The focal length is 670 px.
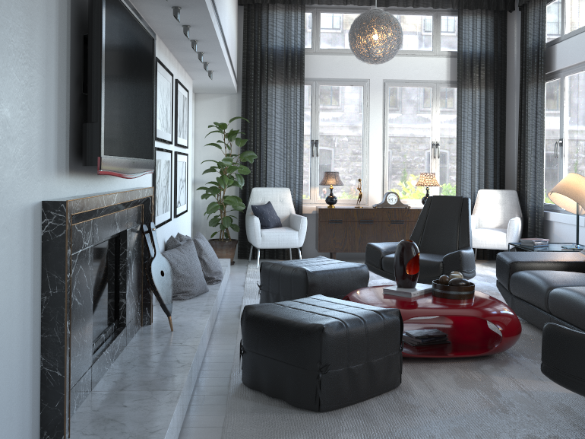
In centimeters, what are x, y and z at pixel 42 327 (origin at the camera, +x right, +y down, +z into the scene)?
(-79, 34, 216)

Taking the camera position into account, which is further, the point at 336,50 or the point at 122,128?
the point at 336,50

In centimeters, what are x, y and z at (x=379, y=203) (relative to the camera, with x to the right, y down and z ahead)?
(98, -18, 754)

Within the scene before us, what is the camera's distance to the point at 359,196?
24.5ft

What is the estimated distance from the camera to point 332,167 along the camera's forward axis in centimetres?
781

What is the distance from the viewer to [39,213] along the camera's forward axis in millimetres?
2114

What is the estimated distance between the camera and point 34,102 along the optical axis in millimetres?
2033

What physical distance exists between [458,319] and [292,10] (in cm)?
449

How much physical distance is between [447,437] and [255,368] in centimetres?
92

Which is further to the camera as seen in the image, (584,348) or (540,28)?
(540,28)

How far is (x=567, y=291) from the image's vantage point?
151 inches

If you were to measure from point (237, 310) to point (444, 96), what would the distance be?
4173 mm

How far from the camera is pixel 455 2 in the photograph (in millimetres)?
7577

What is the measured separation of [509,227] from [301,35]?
3110mm

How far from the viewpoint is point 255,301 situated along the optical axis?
526 centimetres

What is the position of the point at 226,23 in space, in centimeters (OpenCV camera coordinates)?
(-53, -156, 528)

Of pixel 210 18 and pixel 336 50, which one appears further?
pixel 336 50

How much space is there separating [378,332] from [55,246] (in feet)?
5.00

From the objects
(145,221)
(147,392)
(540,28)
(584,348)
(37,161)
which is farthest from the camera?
(540,28)

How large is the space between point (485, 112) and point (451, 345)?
14.5 ft

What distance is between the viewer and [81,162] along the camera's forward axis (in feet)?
8.47

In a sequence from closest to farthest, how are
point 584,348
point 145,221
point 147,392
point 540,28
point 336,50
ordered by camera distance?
point 584,348 < point 147,392 < point 145,221 < point 540,28 < point 336,50

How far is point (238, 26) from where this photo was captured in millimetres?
7621
